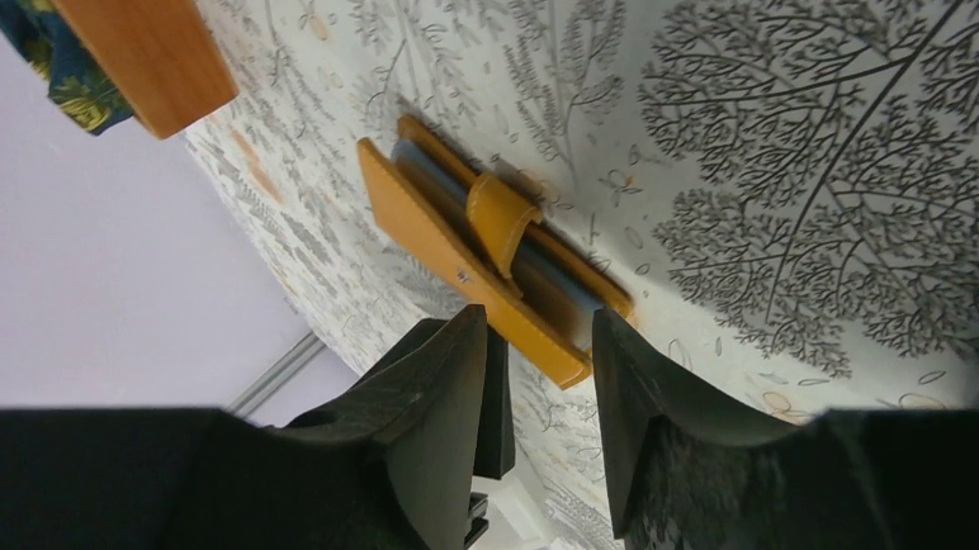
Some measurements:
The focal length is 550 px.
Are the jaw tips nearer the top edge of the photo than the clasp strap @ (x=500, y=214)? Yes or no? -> No.
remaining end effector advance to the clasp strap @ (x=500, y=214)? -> About 3.1 centimeters along the axis.
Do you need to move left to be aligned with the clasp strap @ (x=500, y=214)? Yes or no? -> Yes
